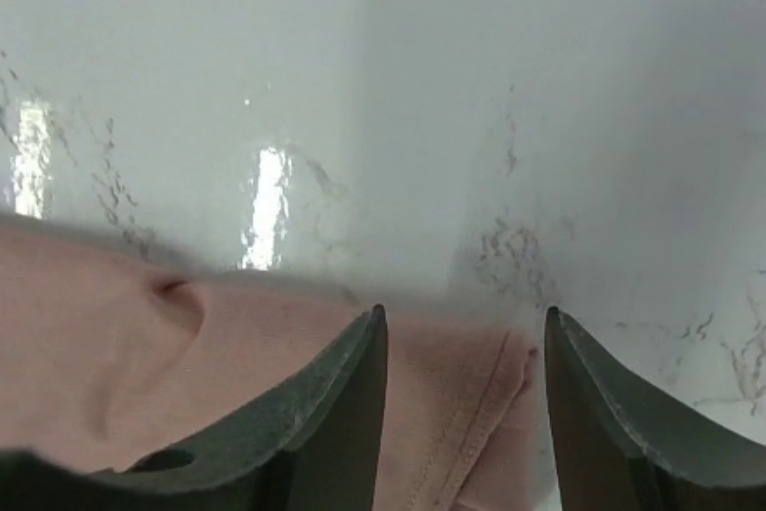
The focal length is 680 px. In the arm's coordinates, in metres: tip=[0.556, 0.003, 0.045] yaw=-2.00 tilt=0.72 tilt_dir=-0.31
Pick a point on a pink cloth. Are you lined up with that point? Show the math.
Pink cloth: pixel (82, 356)
Spot straight below the gripper: (477, 299)
Gap right in the image: about -0.105 m
Gap up in the image: about -0.015 m
Image right, in the arm's axes = (cos(yaw), sin(yaw)) = (cos(-2.00), sin(-2.00)) = (-0.416, -0.909)
Image up, in the arm's axes = (-sin(yaw), cos(yaw)) = (0.909, -0.416)
Move = gap right * image right + gap up * image up = -0.105 * (-0.416, -0.909) + (-0.015) * (0.909, -0.416) = (0.030, 0.102) m
Target = tip + move = (0.556, 0.003) + (0.030, 0.102) = (0.586, 0.105) m
Distance to move = sqrt(0.030^2 + 0.102^2) = 0.106 m
Lined up (within 0.02 m)? 0.106 >= 0.02, so no
